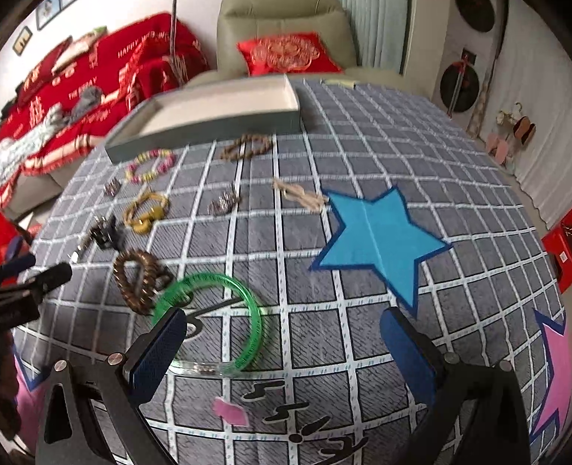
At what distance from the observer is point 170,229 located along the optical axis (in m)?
0.191

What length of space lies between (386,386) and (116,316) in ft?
0.677

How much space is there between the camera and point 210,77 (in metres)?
0.730

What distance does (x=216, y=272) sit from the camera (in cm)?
16.5

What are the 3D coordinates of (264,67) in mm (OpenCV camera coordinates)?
(-86, -694, 777)

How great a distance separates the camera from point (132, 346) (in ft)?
0.211

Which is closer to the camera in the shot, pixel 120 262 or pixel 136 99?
pixel 120 262

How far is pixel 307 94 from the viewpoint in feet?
1.286

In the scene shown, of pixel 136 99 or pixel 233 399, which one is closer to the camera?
pixel 233 399

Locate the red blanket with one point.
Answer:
[102, 75]

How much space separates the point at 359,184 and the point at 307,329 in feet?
0.500

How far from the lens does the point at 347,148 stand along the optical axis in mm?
264

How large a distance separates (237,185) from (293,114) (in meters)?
0.122

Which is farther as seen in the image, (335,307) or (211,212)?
(211,212)

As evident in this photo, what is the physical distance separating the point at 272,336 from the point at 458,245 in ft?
0.621

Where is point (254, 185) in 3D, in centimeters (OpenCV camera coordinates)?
(-3.1, -4.7, 22.2)

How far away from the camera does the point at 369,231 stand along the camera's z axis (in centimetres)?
18.6

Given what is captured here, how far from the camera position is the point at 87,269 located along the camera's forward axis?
165mm
